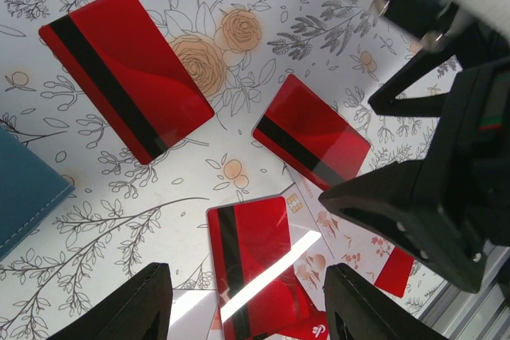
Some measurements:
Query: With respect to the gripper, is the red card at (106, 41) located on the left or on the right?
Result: Left.
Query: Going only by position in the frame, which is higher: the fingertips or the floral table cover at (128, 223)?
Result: The floral table cover at (128, 223).
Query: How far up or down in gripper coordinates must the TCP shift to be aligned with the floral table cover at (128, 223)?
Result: Down: 1.1 in.
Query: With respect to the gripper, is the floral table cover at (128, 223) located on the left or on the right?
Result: Left.
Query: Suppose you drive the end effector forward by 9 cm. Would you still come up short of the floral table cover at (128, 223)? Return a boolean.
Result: False
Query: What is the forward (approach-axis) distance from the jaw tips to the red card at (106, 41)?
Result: Approximately 4.1 in.
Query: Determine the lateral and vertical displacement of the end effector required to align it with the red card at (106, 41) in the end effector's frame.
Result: Left: 3.1 in / up: 2.5 in.
